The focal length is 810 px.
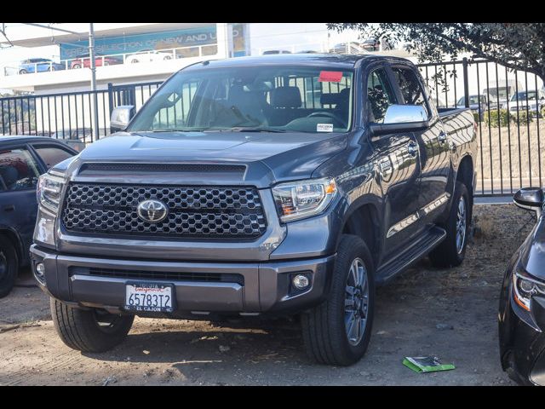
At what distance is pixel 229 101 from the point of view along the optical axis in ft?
20.0

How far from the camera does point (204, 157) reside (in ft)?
15.8

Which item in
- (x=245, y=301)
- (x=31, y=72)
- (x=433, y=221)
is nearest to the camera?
(x=245, y=301)

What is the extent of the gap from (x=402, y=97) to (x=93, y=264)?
3227 millimetres

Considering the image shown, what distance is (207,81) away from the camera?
6410 mm

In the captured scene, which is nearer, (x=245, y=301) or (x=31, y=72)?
(x=245, y=301)

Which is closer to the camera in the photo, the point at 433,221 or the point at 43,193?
the point at 43,193

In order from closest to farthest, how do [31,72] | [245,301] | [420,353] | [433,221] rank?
[245,301]
[420,353]
[433,221]
[31,72]

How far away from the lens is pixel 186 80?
21.5ft

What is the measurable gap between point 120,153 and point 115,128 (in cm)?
153

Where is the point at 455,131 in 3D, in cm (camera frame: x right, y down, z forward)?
(179, -71, 795)

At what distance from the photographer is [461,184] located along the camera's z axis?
26.7 ft

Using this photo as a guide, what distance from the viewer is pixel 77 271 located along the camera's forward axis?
4.94 metres

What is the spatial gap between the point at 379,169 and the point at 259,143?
98 centimetres

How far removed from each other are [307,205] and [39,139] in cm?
479

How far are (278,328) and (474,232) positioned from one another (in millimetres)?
4235

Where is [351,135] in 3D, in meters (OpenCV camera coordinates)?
(0.54, -0.48, 5.57)

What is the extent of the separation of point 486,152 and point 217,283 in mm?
14280

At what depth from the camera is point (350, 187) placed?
16.6 ft

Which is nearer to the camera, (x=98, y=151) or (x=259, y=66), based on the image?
(x=98, y=151)

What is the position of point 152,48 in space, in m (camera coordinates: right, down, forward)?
(-10.75, -14.05, 73.12)

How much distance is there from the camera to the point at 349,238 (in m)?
5.06

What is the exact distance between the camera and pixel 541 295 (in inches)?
159
